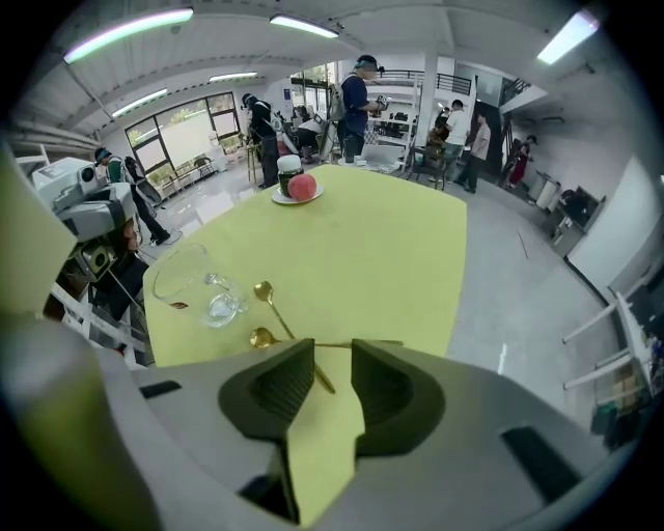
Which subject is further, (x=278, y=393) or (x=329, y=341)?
(x=329, y=341)

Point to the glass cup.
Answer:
[192,283]

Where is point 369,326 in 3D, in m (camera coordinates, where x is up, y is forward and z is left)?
(-0.080, 0.182, -0.045)

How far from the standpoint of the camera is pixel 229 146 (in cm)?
292.2

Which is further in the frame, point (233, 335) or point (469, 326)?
point (469, 326)

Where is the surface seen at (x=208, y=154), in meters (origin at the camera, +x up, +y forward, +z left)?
(2.651, 2.759, 3.092)

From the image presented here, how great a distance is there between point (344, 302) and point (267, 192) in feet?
1.45

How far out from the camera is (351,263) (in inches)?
9.83

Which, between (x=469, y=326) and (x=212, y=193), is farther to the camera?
(x=212, y=193)

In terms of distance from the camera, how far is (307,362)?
94 mm

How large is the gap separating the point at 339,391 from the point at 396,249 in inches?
9.03

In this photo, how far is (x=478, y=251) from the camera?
1.21 metres

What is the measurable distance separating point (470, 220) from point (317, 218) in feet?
7.01

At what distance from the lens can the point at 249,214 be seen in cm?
37.8

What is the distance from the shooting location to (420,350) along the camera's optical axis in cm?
15.4

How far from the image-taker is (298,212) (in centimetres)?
36.2

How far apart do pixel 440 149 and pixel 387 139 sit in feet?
3.46

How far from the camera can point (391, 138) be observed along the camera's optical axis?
2304 mm
